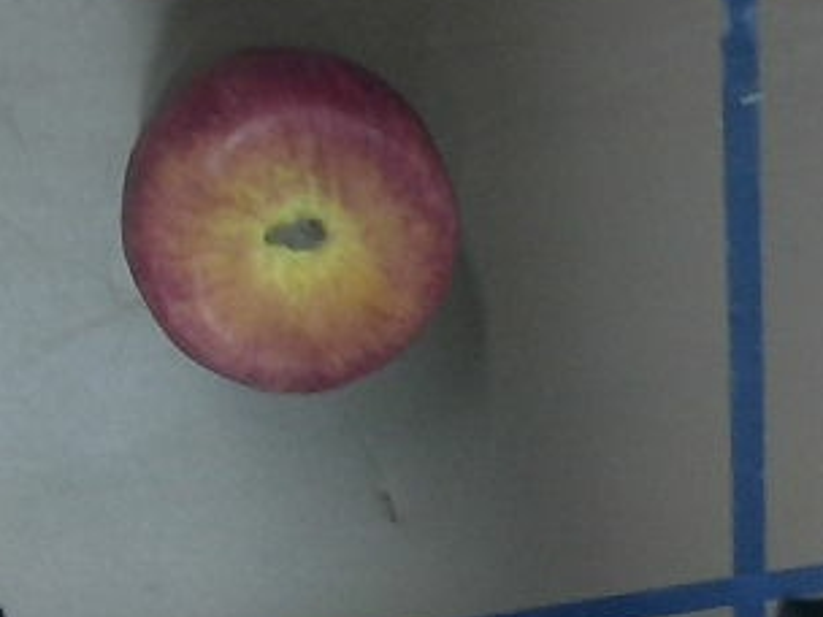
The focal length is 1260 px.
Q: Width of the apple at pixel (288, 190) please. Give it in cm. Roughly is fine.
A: Around 7 centimeters across.
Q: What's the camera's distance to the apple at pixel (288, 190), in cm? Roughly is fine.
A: 26 centimeters, roughly.
